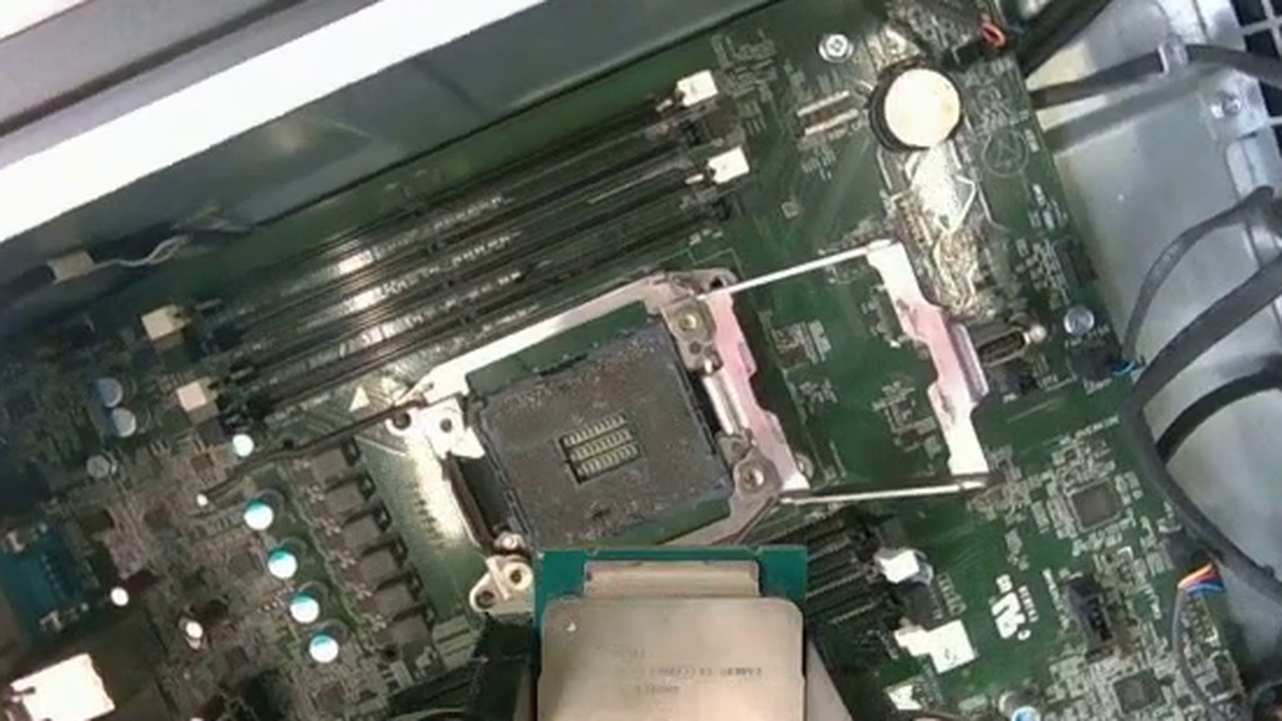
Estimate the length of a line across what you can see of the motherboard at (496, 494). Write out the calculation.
True span ≈ 31.1 cm
Edges: (12, 609), (1117, 347)
Span in the image = √((1117 - 12)² + (609 - 347)²) = 1136 px
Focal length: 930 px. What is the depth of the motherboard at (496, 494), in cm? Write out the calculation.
Depth = focal length · true span / span in the image = 930 · 31.1 / 1136 = 25.5 cm
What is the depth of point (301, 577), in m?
0.259
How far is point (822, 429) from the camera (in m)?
0.257
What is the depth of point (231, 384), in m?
0.245
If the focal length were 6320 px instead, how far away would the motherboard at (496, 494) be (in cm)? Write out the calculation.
Depth = focal length · true span / span in the image = 6320 · 31.1 / 1136 = 173.0 cm
